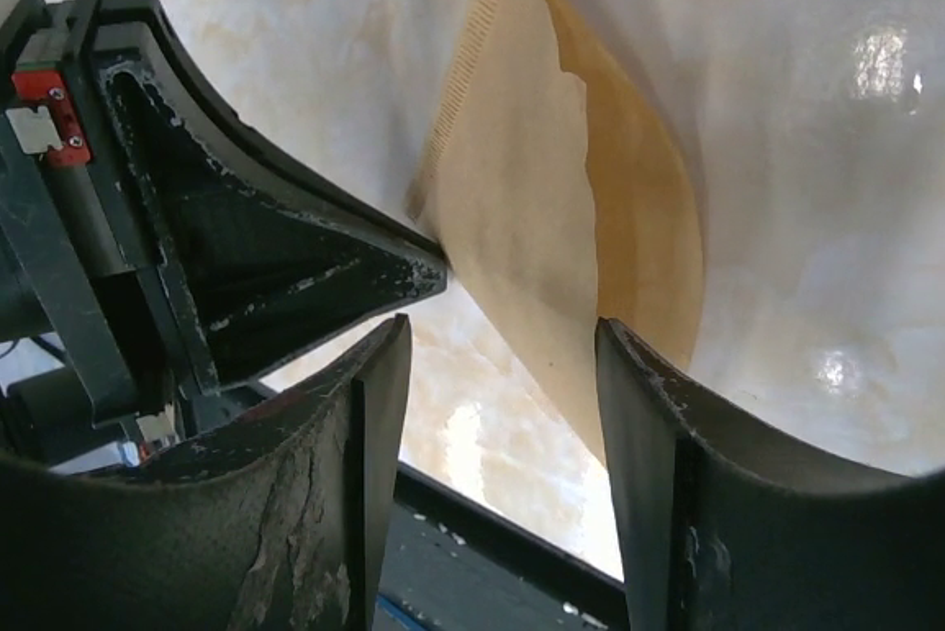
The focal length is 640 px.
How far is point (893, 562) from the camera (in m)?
0.040
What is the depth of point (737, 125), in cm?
15.3
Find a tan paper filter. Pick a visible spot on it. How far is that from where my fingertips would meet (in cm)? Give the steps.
Where the fingertips would meet: pixel (503, 330), depth ≈ 14.9 cm
Tan paper filter: pixel (554, 192), depth ≈ 16.3 cm
Ahead = object depth − fingertip depth = 16.3 − 14.9 = 1.4 cm
Right of the fingertips ≈ 1.3 cm
Down from the fingertips ≈ -3.3 cm
Distance = √(ahead² + right² + down²) = √(1.4² + 1.3² + (-3.3)²) = 3.8 cm
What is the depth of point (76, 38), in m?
0.130
